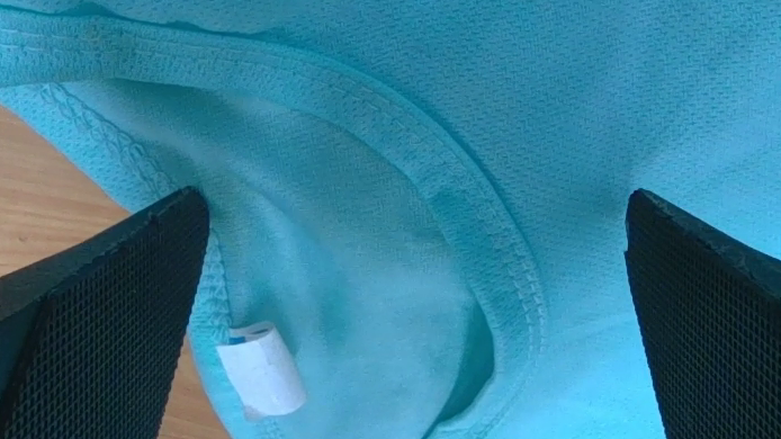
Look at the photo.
Is the small white label at pixel (262, 367) located on the left relative to the gripper in this image?
Options: Yes | No
Answer: Yes
What lateral offset do the fingertips have to make up to be aligned with the collar at pixel (431, 159)?
Answer: Right 3 mm
